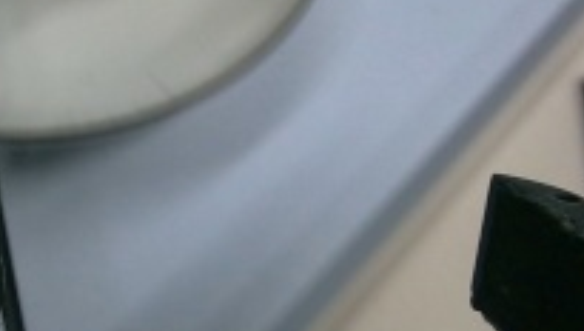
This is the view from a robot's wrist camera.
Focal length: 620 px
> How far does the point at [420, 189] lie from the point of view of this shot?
about 20.0 centimetres
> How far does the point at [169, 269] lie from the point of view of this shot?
about 17.5 centimetres
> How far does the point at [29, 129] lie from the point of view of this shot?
about 15.6 centimetres
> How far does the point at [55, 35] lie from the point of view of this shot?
about 19.0 centimetres
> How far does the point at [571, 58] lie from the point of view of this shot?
about 22.7 centimetres
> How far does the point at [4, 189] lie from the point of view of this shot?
about 17.5 centimetres
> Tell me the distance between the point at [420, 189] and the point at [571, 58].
about 7.4 centimetres
